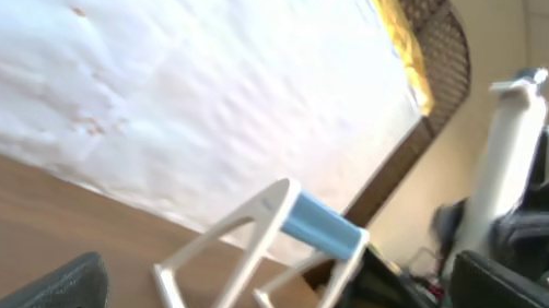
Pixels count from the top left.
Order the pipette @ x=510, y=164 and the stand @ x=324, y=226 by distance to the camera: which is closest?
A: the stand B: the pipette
B

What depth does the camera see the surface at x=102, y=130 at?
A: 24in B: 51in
A

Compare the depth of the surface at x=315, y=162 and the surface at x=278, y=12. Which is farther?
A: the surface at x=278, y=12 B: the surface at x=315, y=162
B

